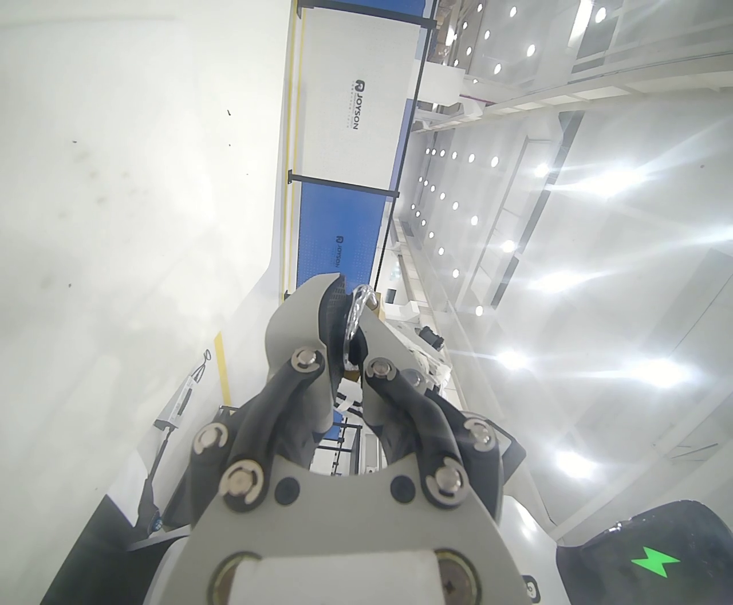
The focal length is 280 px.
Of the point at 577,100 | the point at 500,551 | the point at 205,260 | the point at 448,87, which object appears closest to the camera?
the point at 500,551

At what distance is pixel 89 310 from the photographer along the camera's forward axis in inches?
7.51

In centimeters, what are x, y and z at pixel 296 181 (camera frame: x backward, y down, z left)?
(-305.7, -135.5, 66.3)

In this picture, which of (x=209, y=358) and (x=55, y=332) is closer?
(x=55, y=332)

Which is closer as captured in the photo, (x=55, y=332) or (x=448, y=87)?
(x=55, y=332)

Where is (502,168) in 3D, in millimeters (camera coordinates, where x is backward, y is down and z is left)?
(-5912, -2950, -3238)

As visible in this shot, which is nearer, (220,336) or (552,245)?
(220,336)

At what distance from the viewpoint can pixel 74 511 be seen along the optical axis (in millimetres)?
204

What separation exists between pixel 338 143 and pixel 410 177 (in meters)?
5.833

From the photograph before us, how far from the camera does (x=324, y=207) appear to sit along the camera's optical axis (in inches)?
124.96

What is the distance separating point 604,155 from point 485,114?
304.9cm

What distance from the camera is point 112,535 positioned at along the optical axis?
0.603 m

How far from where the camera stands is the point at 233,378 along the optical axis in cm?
241.2

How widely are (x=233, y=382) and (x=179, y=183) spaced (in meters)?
2.458

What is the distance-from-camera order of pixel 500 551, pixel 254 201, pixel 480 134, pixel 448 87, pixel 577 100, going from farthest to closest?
pixel 480 134
pixel 448 87
pixel 577 100
pixel 254 201
pixel 500 551

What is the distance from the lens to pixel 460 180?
7.243m

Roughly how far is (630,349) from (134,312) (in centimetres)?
484.9

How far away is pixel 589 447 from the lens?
3.495 metres

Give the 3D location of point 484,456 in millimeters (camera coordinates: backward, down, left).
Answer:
(-73, 42, -35)

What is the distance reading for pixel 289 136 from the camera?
2817 mm

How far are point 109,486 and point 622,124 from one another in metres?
5.869

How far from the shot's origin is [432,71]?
4.934 meters

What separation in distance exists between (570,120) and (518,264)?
2.575 meters
